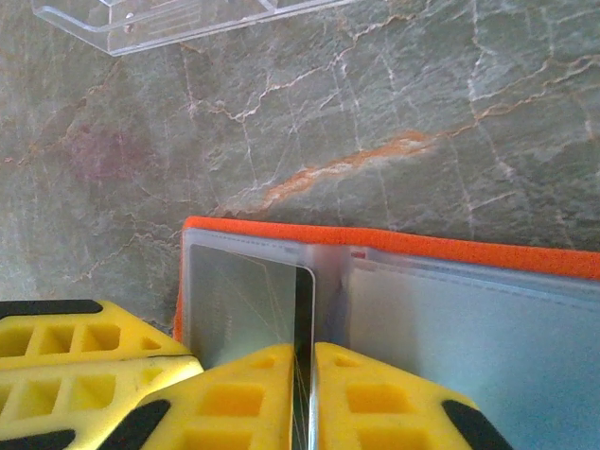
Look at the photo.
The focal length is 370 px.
Query: camera to the point at (491, 319) distance pls
Result: 8 cm
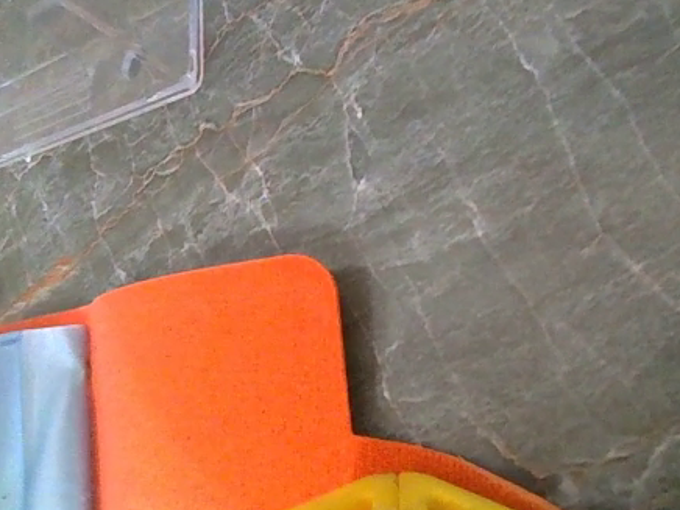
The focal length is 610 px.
Query: camera to the point at (420, 28) distance pls
Result: 11 cm
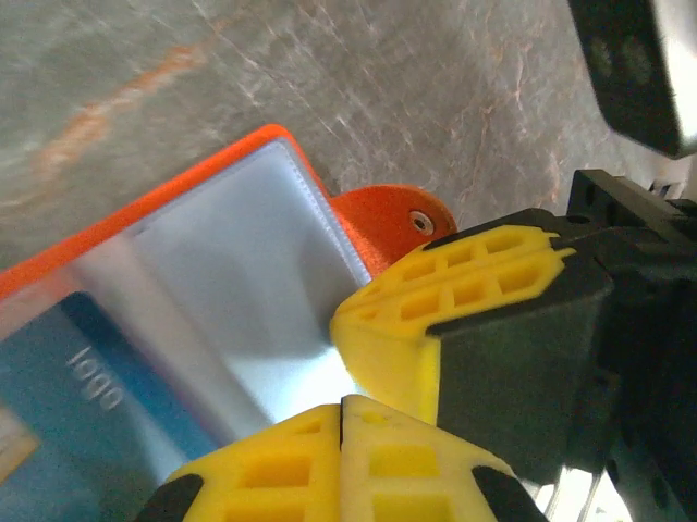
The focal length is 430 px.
Query: camera to the point at (151, 401) distance pls
Result: 10 cm
